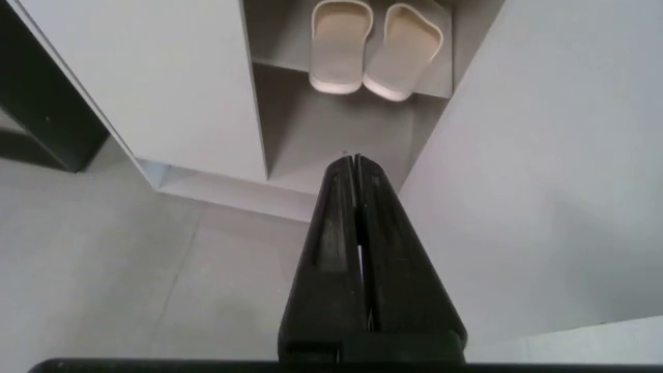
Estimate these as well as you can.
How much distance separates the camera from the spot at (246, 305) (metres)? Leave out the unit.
0.745

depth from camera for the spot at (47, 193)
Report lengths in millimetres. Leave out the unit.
815

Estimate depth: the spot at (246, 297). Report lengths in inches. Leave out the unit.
29.6

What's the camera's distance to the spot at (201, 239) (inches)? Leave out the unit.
31.4

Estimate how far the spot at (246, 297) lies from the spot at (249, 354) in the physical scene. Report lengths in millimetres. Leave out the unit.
116

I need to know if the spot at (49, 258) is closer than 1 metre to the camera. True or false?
True.

